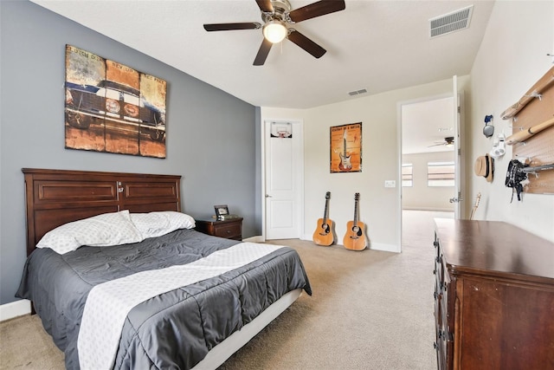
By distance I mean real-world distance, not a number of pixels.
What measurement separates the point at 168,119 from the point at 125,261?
2058mm

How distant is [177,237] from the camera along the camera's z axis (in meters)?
2.45

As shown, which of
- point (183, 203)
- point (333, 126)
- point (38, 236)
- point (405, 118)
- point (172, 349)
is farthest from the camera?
point (405, 118)

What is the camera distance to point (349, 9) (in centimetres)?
210

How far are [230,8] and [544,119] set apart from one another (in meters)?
2.30

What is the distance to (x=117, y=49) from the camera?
104 inches

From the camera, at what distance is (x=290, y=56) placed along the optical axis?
9.42ft

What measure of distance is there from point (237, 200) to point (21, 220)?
2662mm

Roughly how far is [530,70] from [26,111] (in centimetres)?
369

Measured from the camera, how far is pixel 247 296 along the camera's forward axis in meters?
1.46

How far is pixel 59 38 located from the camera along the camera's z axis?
223 centimetres

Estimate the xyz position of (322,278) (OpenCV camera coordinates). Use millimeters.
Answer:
(542, 1114, 2816)

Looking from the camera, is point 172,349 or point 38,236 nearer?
point 172,349

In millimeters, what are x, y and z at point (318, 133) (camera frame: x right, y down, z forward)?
(812, -1026, 4668)

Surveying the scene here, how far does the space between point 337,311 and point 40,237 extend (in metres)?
2.71

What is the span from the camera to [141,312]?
41.4 inches

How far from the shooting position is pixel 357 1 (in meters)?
2.01

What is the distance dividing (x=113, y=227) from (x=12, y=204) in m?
0.78

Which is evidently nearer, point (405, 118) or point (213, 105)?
point (213, 105)

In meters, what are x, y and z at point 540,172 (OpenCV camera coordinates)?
(1.31, -0.06, 1.18)

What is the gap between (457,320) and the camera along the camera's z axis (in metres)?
0.69

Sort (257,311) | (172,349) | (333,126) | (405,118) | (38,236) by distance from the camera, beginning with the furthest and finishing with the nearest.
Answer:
(405,118)
(333,126)
(38,236)
(257,311)
(172,349)

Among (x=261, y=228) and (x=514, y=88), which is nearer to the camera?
(x=514, y=88)
